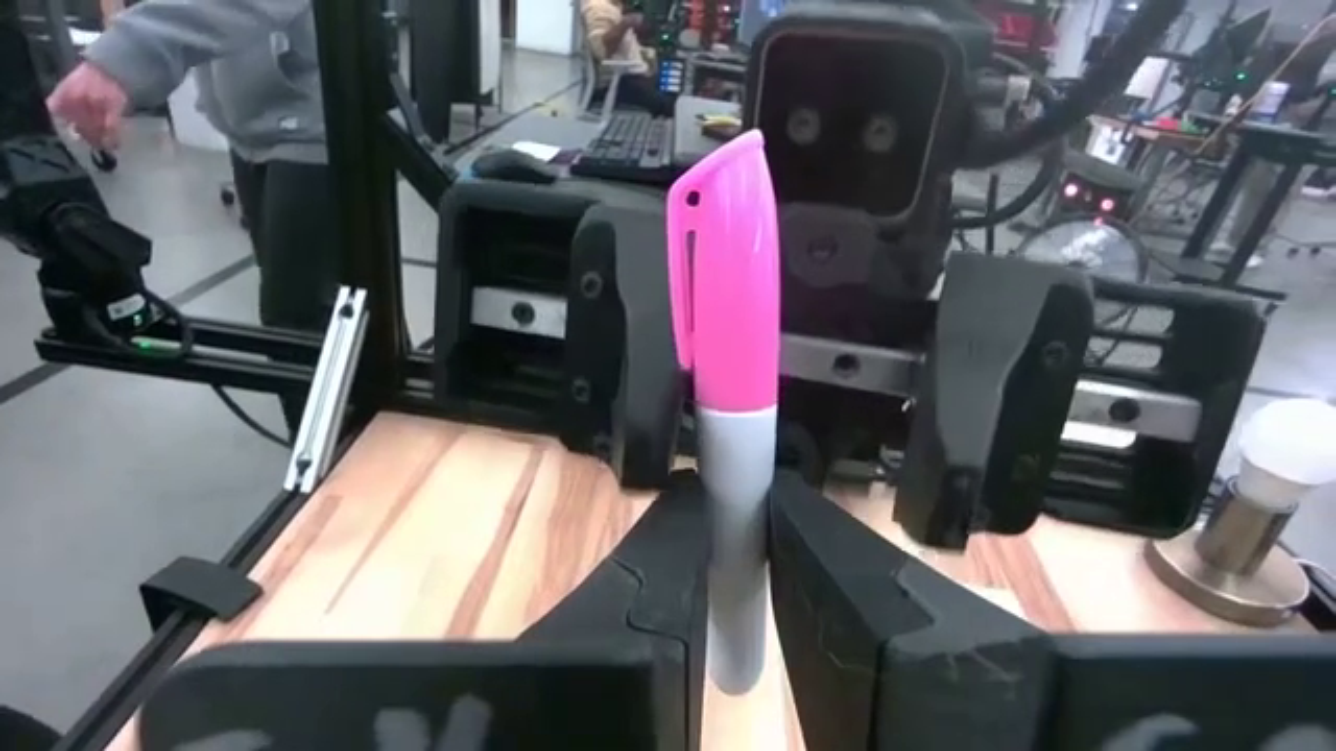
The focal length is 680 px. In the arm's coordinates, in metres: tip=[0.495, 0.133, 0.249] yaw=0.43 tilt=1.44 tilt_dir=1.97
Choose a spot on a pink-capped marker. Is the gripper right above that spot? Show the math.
Pink-capped marker: at (727, 313)
Going straight down, the gripper lands at: (737, 494)
Offset right in the image ≈ -0.009 m
Offset up in the image ≈ 0.000 m
Image right, in the arm's axes = (cos(yaw), sin(yaw)) = (cos(0.43), sin(0.43)) = (0.909, 0.417)
Image up, in the arm's axes = (-sin(yaw), cos(yaw)) = (-0.417, 0.909)
Move = offset right · image right + offset up · image up = -0.009 · (0.909, 0.417) + 0.000 · (-0.417, 0.909) = (-0.008, -0.004) m
New position = tip + move = (0.495, 0.133) + (-0.008, -0.004) = (0.487, 0.129) m
Distance to move = √((-0.008)² + (-0.004)²) = 0.009 m
Lined up (within 0.02 m)? 0.009 < 0.02, so yes
